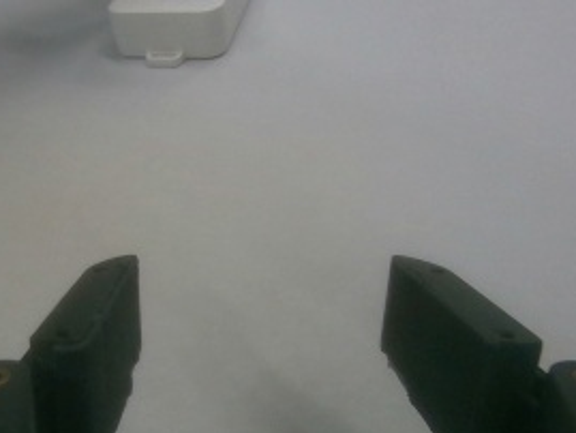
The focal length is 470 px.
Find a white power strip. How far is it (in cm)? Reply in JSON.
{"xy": [168, 31], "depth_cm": 26.8}
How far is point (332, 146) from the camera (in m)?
0.22
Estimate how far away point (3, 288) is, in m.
0.18
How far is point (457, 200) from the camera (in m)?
0.19
